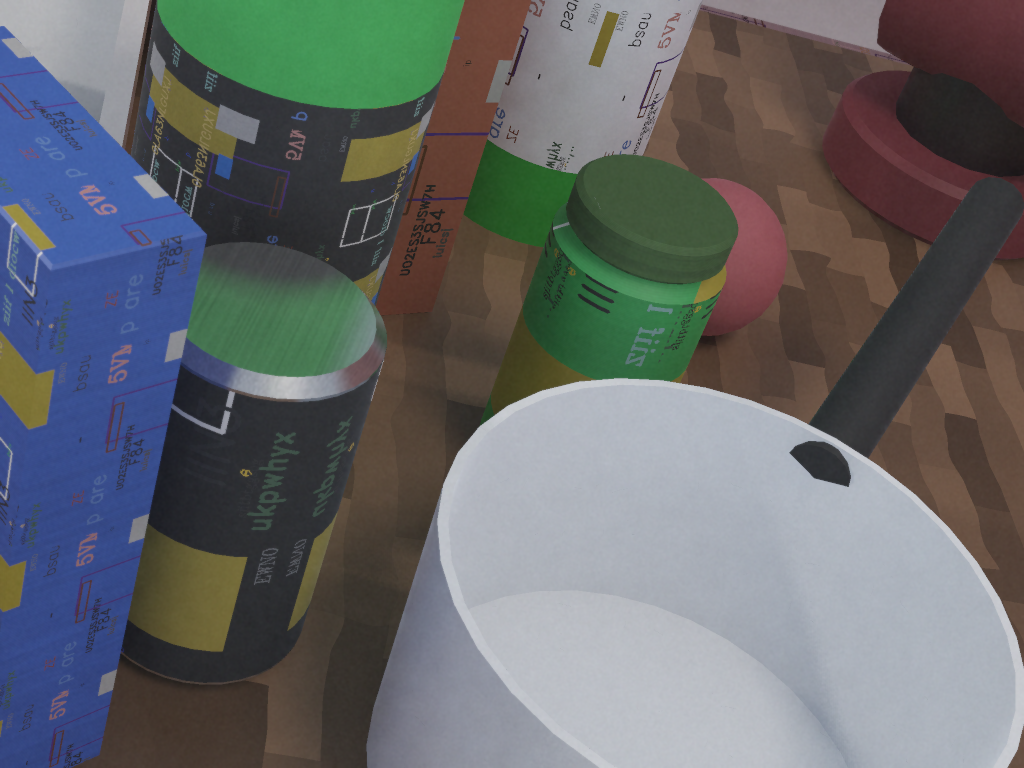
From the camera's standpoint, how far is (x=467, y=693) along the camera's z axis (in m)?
0.419

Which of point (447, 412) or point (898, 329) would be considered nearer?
point (898, 329)

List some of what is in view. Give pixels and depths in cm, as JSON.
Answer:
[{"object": "jar", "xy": [620, 280], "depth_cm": 54.1}]

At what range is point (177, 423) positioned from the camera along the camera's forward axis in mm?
437

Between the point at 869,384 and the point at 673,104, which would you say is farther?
the point at 673,104

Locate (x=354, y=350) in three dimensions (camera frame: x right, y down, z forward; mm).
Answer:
(-42, -9, 443)

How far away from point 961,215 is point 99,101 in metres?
0.367

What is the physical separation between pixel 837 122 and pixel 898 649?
41.5cm

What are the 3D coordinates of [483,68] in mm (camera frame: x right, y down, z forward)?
(-10, -114, 602)

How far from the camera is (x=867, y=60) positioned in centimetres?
99.9

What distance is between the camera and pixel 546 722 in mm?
398

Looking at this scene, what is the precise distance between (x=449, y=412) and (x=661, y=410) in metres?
0.129

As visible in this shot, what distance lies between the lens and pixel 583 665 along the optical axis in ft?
1.784

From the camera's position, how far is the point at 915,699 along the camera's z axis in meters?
0.512

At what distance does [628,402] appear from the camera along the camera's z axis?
0.518 meters

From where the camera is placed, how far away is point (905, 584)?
0.516m

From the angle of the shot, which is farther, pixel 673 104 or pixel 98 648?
pixel 673 104

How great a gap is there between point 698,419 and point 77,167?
9.14 inches
